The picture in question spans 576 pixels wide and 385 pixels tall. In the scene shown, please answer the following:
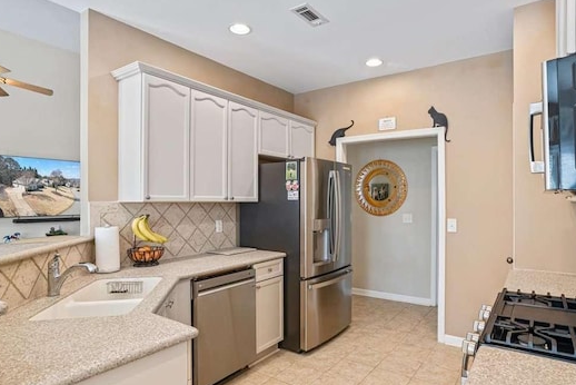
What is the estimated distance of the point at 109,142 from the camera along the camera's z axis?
2598 millimetres

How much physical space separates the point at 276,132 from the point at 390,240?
2.36m

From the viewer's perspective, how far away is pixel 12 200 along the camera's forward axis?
13.9 ft

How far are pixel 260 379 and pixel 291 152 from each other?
2.23 metres

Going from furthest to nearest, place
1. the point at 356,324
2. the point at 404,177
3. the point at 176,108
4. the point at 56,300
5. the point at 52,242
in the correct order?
the point at 404,177
the point at 356,324
the point at 176,108
the point at 52,242
the point at 56,300

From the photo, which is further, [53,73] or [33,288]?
[53,73]

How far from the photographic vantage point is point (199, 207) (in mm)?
3192

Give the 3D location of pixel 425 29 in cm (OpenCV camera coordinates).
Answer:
(110, -129, 269)

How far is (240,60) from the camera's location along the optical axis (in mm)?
3393

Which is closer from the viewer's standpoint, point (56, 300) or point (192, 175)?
point (56, 300)

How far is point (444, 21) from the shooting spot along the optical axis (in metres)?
2.57

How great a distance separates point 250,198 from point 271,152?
58cm

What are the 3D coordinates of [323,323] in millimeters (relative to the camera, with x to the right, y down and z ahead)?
(333, 1227, 3178)

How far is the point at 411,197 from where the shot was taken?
460 centimetres

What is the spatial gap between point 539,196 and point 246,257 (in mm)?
2189

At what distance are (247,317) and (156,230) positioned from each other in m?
1.02

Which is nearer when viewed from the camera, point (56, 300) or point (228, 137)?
point (56, 300)

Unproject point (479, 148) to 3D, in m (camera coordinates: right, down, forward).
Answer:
(1.78, -0.41, 3.10)

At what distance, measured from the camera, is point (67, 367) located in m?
1.03

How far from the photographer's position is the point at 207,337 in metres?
2.40

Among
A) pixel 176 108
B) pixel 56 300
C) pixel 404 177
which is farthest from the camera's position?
pixel 404 177

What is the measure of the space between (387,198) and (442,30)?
2.50 metres

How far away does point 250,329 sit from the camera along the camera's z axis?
2.72m
